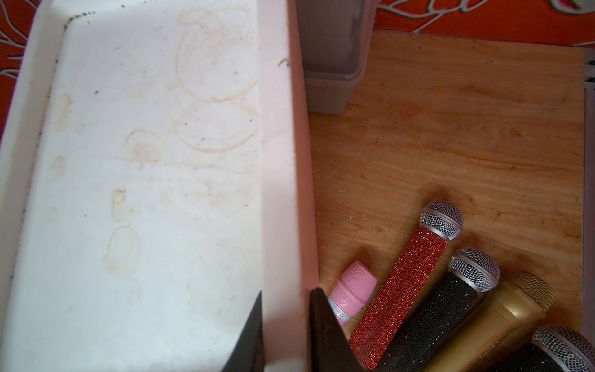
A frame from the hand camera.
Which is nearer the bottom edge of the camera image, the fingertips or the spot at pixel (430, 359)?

the spot at pixel (430, 359)

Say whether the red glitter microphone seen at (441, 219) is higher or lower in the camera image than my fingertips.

higher

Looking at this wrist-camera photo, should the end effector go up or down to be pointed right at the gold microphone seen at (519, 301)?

down

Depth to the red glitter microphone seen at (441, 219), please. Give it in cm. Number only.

27.8

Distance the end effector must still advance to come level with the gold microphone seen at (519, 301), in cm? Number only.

10.7

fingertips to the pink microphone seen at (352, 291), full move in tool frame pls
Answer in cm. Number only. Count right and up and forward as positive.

[+8.2, -16.5, +13.2]

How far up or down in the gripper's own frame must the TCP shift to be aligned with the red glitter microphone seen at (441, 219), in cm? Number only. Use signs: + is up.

-7.7

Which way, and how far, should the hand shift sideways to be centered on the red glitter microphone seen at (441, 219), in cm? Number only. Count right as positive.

+19.8

